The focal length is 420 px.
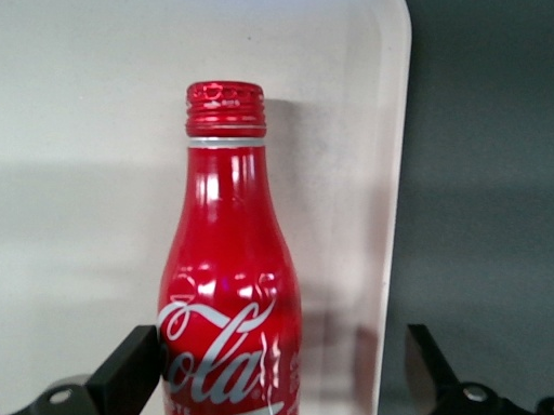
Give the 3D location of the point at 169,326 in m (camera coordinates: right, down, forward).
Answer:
(-0.034, 0.038, 0.137)

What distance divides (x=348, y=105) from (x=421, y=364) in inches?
4.19

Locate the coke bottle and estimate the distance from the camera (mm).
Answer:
(228, 296), 131 mm

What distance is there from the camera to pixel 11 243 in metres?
0.191

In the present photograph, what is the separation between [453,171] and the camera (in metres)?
0.177

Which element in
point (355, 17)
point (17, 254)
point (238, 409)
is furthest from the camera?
point (17, 254)

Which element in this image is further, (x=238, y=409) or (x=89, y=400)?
(x=238, y=409)

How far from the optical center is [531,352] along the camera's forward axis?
187 mm

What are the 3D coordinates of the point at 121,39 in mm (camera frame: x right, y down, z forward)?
(-65, -71, 175)

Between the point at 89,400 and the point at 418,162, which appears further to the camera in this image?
the point at 418,162

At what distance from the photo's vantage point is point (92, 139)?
0.182 m

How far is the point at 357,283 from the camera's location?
7.33 inches

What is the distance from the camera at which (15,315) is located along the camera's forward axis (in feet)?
0.643

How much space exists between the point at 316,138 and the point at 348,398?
0.394 ft

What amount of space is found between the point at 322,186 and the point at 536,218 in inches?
3.80

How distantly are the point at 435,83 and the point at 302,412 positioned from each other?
0.160 meters

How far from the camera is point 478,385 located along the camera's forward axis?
0.313 ft

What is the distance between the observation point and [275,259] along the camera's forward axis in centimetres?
13.8
